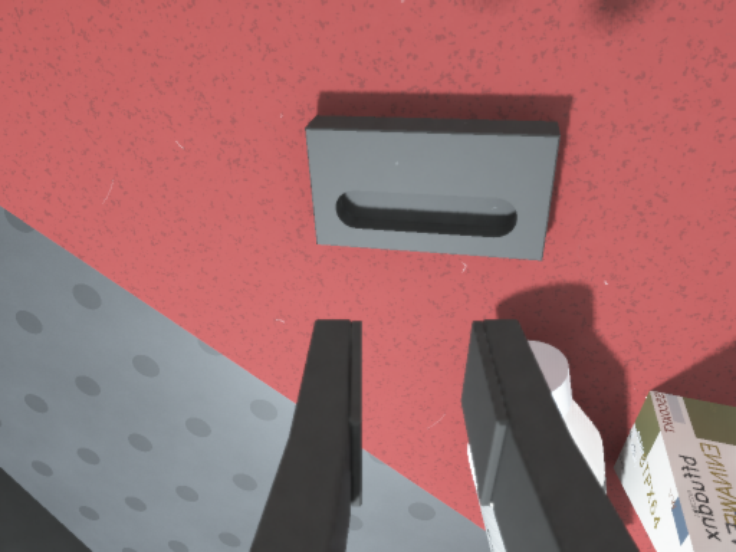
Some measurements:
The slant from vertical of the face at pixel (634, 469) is 0°.
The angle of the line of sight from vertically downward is 35°.
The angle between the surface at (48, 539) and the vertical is 0°.
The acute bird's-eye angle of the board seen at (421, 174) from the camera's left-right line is 2°.
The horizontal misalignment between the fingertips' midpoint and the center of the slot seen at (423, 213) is 1.1 centimetres.
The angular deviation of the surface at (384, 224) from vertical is 8°.
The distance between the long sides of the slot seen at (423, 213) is 1.3 centimetres.
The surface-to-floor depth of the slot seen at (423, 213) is 0.8 centimetres.
